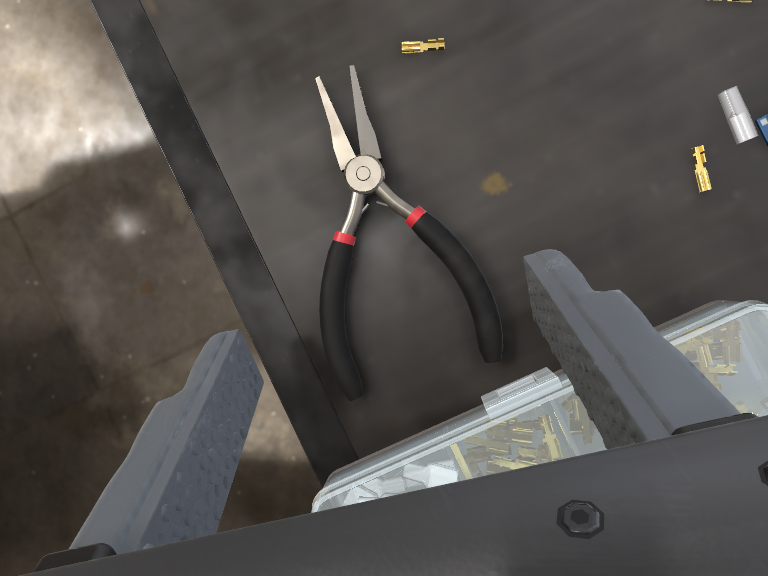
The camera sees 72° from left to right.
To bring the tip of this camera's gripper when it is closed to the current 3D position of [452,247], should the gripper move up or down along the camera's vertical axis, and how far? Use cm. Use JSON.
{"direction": "up", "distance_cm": 2.5}

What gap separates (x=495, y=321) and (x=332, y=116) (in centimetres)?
9.7

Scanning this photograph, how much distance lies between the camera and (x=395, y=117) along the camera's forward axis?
20.1 cm

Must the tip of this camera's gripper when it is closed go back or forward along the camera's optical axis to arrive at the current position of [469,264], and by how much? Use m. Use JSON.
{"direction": "forward", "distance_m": 0.039}

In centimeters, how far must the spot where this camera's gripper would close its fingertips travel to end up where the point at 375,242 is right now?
5.8

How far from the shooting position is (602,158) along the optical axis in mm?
194

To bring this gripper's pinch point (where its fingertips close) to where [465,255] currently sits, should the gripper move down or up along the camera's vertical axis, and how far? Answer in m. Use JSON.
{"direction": "up", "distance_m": 0.022}

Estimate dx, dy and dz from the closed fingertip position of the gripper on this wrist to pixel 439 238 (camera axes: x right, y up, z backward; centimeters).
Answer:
(1.9, 2.8, -3.9)

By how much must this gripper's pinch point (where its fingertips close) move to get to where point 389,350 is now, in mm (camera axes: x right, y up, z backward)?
(1, -14, -51)

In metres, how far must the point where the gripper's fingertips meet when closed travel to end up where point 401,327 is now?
0.051

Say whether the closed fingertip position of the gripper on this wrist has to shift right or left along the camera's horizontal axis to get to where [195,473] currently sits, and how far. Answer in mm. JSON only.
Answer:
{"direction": "left", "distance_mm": 39}

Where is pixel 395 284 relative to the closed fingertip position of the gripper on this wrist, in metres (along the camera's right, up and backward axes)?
(0.004, 0.011, -0.051)

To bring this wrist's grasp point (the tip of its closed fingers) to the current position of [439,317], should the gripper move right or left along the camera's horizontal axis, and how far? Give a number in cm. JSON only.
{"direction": "right", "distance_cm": 2.0}

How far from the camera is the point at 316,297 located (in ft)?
0.676

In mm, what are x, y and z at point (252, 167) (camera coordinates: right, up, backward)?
(-52, 47, -207)

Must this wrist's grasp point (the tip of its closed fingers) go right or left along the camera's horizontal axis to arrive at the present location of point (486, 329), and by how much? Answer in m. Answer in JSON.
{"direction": "right", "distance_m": 0.036}

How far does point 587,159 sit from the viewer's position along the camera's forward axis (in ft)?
0.639

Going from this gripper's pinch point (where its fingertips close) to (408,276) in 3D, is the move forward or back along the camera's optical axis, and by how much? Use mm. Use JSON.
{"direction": "forward", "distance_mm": 50}
